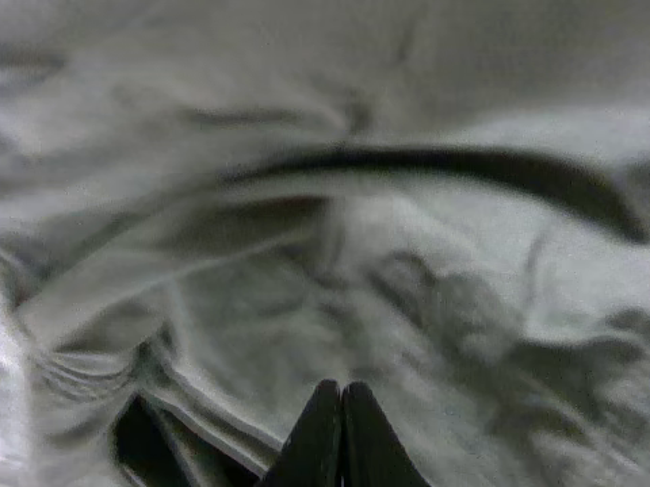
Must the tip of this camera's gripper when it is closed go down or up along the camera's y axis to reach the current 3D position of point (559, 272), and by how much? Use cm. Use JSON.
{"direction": "up", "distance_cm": 2.7}

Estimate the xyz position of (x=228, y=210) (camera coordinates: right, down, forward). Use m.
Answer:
(-0.030, -0.010, 0.138)

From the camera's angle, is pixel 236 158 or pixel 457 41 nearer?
pixel 457 41

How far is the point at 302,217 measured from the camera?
133 millimetres

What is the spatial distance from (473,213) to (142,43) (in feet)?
0.35

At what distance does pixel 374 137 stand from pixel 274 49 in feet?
0.12

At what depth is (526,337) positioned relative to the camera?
12.5 cm

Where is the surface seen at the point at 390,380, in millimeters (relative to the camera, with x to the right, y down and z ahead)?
(22, 45, 144)

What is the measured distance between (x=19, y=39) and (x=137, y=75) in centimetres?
4.5

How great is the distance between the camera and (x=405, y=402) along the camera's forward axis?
0.15 m

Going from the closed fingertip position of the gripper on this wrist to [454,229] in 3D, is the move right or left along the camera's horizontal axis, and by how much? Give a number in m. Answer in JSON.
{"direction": "right", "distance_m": 0.034}

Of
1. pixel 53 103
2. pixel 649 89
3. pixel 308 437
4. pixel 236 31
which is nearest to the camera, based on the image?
pixel 308 437

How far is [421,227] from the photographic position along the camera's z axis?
0.414ft

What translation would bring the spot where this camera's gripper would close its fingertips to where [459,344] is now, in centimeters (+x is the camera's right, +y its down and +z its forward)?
(3.8, -0.3, 3.9)

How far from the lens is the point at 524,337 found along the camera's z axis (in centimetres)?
12.5

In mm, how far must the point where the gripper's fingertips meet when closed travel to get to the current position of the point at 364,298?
46

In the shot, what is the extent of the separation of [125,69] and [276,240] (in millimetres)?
68

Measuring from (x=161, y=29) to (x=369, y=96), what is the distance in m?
0.06

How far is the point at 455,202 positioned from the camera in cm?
12.1

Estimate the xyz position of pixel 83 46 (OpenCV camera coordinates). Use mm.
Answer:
(-74, -60, 135)

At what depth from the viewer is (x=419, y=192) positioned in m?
0.12

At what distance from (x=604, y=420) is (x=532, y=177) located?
0.253ft

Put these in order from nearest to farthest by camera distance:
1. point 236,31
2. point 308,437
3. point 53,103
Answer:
point 308,437
point 236,31
point 53,103

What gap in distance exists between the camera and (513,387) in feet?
0.43

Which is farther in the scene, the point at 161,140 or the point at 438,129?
the point at 161,140

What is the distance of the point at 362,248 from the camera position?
13.1 cm

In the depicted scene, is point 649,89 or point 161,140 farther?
point 161,140
